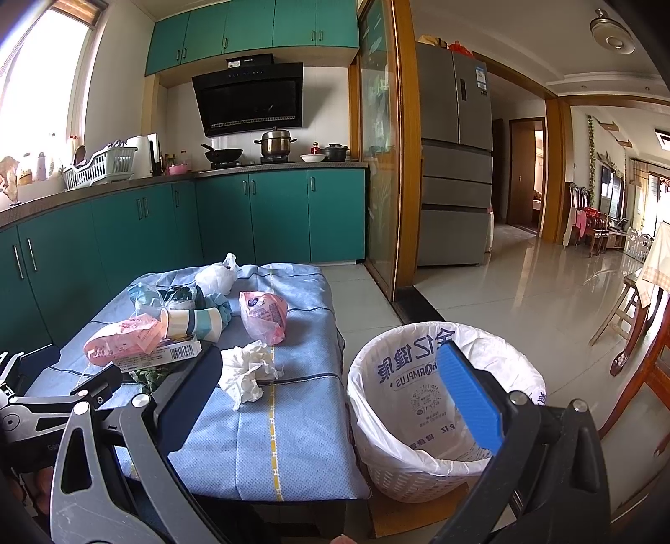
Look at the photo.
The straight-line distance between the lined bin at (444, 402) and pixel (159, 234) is 1.4 m.
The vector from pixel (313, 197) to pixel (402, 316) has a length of 1.0 m.
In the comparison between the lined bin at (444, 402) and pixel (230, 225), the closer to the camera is the lined bin at (444, 402).
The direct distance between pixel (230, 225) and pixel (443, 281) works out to 1.6 m.
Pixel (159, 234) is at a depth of 1.2 m.
